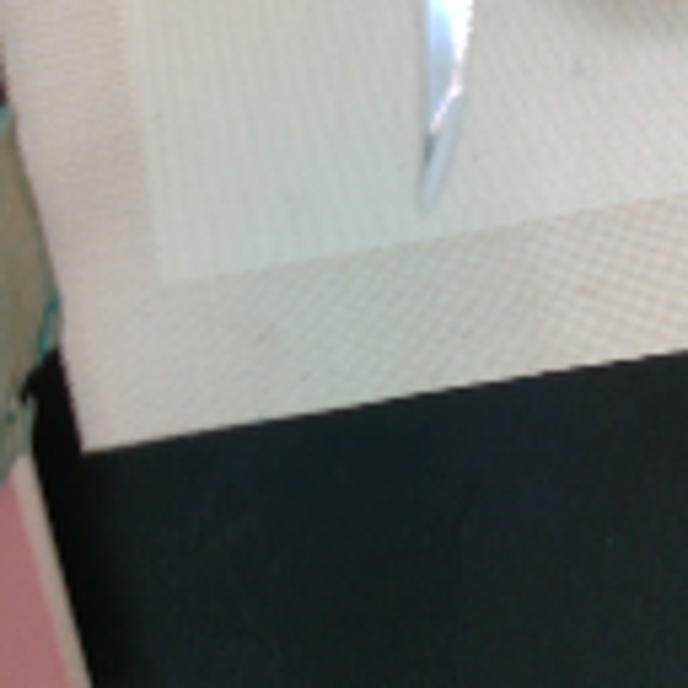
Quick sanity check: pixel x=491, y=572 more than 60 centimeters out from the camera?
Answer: No.
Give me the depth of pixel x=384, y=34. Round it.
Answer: 20 centimeters.
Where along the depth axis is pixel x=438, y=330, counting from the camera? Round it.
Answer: 23 centimeters.
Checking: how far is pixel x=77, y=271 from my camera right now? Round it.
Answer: 22 centimeters.
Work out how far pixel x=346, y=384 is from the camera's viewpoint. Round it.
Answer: 24 centimeters.
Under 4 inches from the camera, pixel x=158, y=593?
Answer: No.
